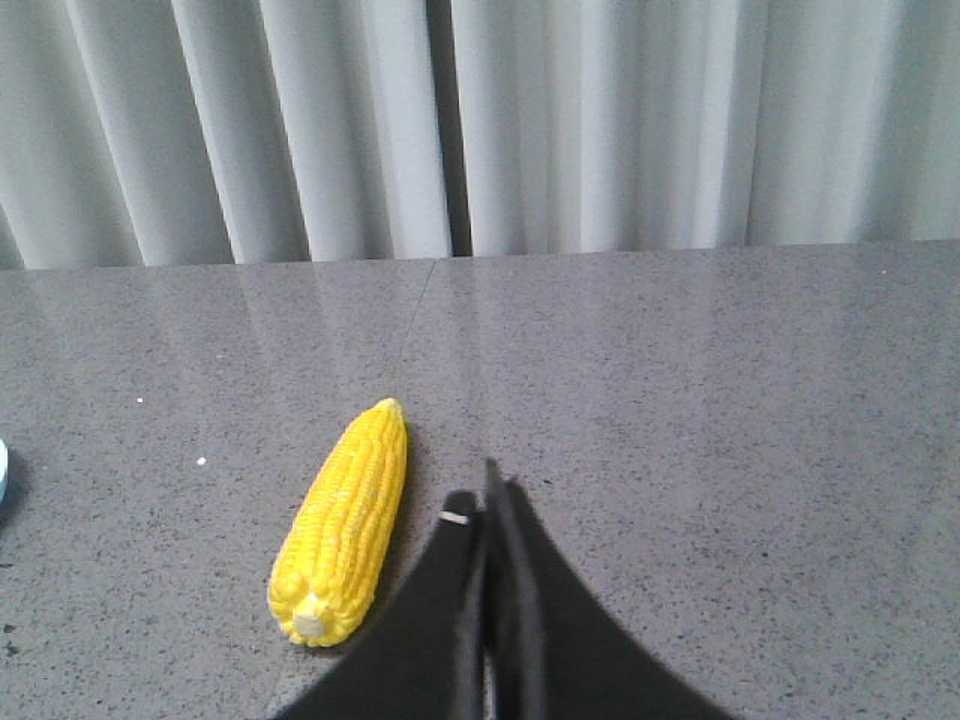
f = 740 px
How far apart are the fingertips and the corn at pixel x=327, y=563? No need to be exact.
25 centimeters
